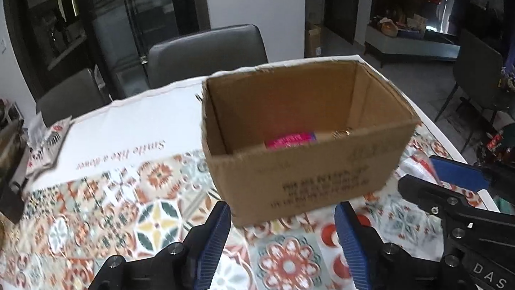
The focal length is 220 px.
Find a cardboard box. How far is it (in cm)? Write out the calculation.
Location: (252, 108)
Endpoints: (297, 64), (324, 205)
Size in the image = sqrt((324 - 297)**2 + (205 - 64)**2) = 144 px
Actual size ~ 19.6 cm
Distance from the camera = focal length * actual size / size in the image = 220 * 19.6 / 144 = 29.9 cm
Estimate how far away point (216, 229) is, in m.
0.10
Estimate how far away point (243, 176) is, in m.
0.20
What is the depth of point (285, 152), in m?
0.19
